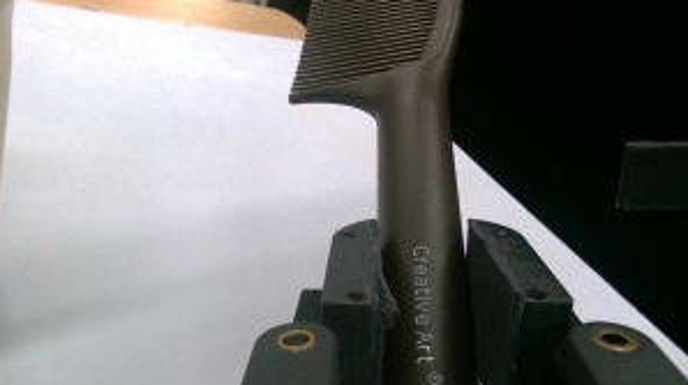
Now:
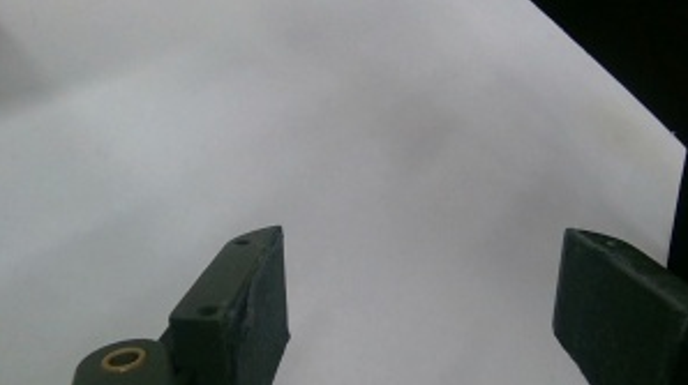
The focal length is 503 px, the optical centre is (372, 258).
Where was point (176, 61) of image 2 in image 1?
[165, 311]
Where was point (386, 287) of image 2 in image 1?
out of view
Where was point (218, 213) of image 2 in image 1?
out of view
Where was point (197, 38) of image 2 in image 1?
[198, 286]
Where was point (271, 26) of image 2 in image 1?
[284, 275]
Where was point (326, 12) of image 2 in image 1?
hidden
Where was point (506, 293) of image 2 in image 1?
out of view
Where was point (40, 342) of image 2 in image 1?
out of view
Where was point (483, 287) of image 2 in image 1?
out of view
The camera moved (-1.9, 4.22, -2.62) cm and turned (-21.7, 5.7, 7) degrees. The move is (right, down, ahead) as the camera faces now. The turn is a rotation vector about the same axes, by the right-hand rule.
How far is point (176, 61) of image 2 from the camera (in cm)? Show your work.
Match in image 1: (165, 311)
Lens distortion: small
Corrected for the turn = (165, 311) rotated by (21.7, -5.7, -7) degrees = (94, 146)
Parallax in y = 146 − 61 = 85 px
Pixels from centre = 146 − 258 = -112 px
Depth = (focal length × move down − pixels from centre × move ahead) ÷ parallax = (503 × 4.22 − (-112) × (-2.62)) ÷ 85 = (2122.66 − 293.44) ÷ 85 = 1829.22 ÷ 85 = 21.5 cm
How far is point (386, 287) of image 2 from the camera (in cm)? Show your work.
Match in image 1: out of view, so can't triangulate
Estimated depth ≈ 20.4 cm
